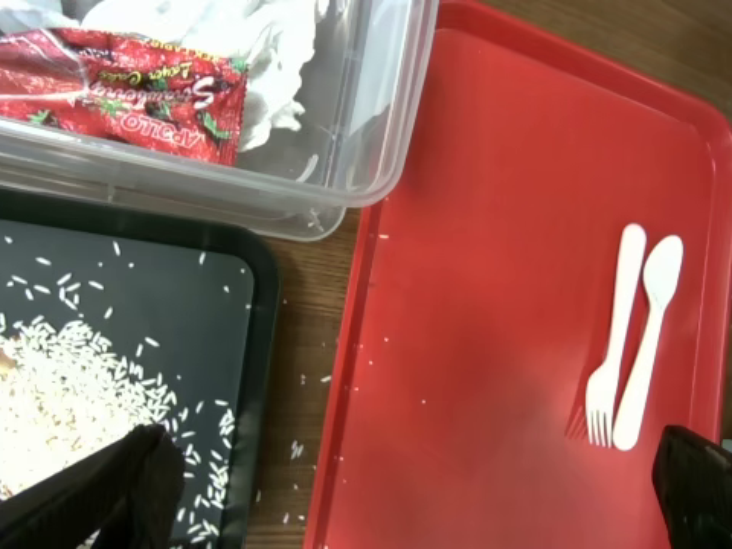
| jaw alignment to the red wrapper at pixel (148,93) | left 121 millimetres, then up 49 millimetres |
| the spoon at pixel (664,266) distance (gripper tips) | 325 millimetres |
| hand lateral shift for the red tray at pixel (565,150) | right 102 millimetres |
| the red wrapper at pixel (148,93) ahead of fingertips along the tool axis | 163 millimetres |
| forward reach from the jaw tips to the red tray at pixel (565,150) | 280 millimetres |
